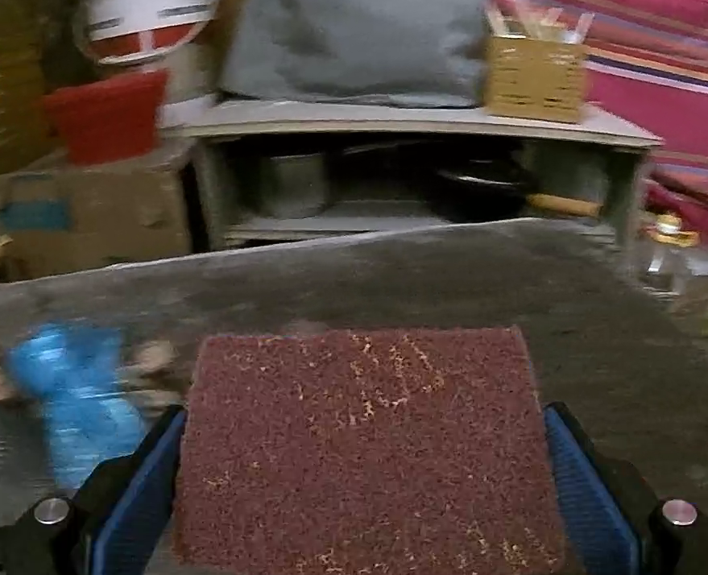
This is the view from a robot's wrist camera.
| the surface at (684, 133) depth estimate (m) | 1.060 |
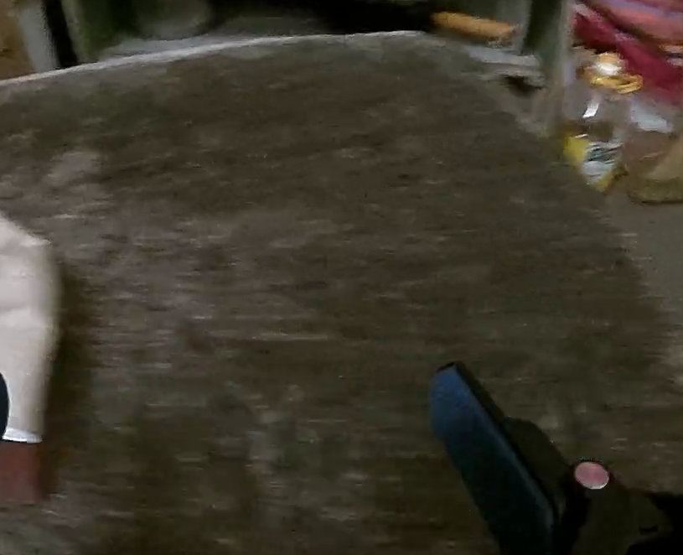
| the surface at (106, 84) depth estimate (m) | 0.315 |
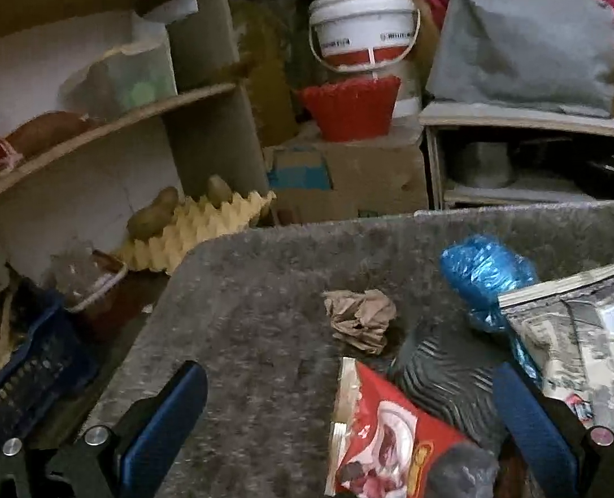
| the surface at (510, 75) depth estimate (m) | 0.644 |
